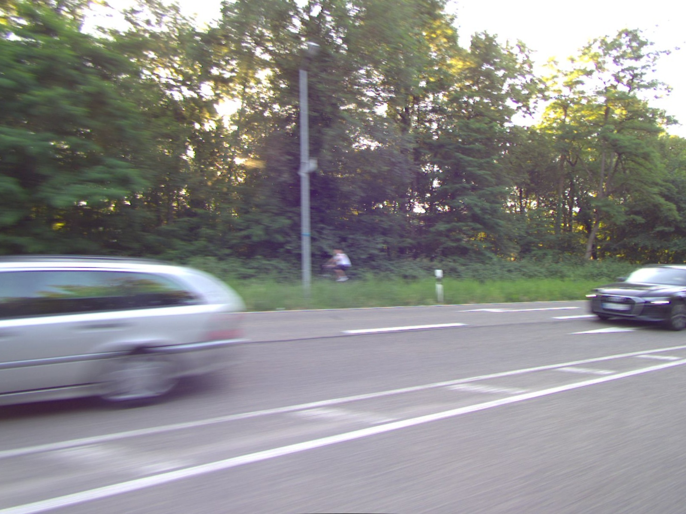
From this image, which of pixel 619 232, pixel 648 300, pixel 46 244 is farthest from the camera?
pixel 619 232

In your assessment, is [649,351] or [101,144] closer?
[649,351]

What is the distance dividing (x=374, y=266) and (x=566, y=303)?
30.5 ft

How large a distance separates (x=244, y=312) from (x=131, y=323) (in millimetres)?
1100

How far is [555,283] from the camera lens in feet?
56.0

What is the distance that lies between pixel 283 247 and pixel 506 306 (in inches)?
440

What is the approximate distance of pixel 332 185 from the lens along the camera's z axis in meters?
22.0

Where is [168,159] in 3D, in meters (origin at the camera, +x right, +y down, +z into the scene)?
(-8.90, -4.78, 21.70)

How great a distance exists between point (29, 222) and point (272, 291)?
13411mm

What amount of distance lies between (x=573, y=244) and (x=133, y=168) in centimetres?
3330

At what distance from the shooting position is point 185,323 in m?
4.28

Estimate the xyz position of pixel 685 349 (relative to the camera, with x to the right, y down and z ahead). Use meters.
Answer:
(5.77, 1.49, 7.00)

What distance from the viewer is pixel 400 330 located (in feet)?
26.8

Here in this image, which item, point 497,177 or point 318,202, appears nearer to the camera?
point 318,202

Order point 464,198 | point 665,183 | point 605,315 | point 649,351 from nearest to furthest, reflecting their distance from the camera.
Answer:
point 649,351 → point 605,315 → point 464,198 → point 665,183

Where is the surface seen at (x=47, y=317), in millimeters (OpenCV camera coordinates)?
(-2600, 514, 3760)

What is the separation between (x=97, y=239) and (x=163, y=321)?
575 inches

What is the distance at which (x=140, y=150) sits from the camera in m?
16.7

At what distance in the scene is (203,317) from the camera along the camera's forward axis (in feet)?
14.5

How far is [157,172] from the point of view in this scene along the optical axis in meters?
19.9

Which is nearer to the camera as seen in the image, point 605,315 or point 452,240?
point 605,315

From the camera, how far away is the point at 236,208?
1904cm

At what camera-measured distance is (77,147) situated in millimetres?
13968
